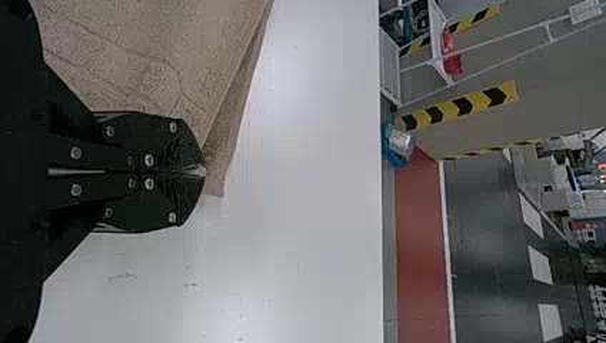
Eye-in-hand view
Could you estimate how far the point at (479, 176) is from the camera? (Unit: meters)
That's 3.88 metres.

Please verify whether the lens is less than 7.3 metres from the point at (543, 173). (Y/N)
Y

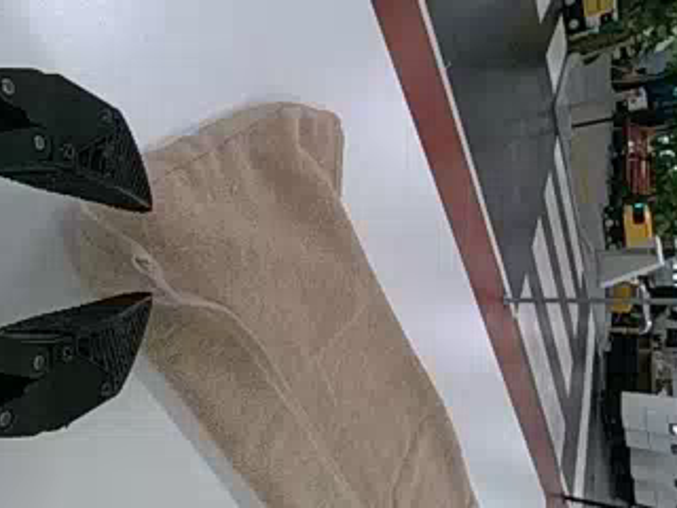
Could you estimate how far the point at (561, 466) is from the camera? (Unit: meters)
That's 5.10 metres.

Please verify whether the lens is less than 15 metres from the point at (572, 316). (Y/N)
Y

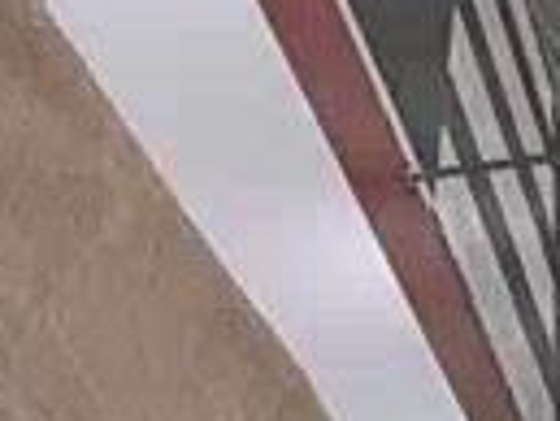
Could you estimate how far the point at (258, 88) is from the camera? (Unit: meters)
That's 0.64 metres.

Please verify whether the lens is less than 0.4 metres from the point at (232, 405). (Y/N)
N

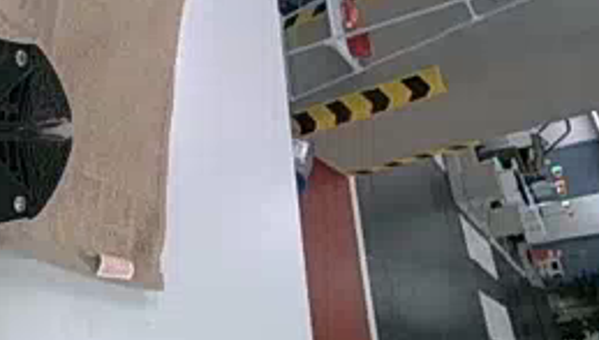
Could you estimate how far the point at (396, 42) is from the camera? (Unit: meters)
That's 2.41 metres.

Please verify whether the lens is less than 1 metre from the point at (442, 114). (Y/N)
N

